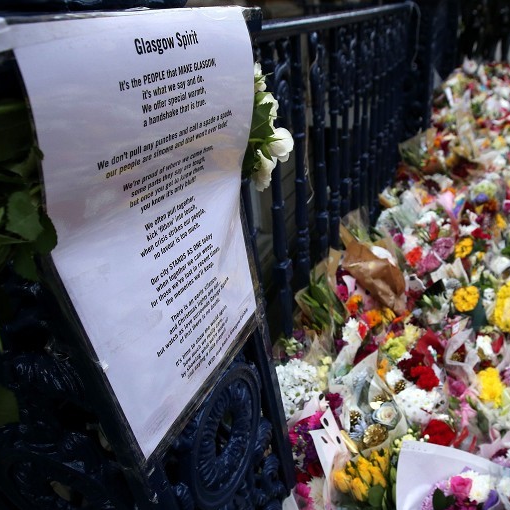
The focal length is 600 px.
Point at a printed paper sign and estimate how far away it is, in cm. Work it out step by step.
Location: (145, 191)
Edge pixels: (127, 14), (154, 449)
Size in pixels = √((154 - 127)² + (449 - 14)²) = 436 px
Actual size ≈ 33.8 cm
Distance = focal length × actual size / size in pixels = 600 × 33.8 / 436 = 46.5 cm
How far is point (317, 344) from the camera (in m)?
1.079
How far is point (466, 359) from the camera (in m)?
0.992
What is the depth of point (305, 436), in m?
0.888
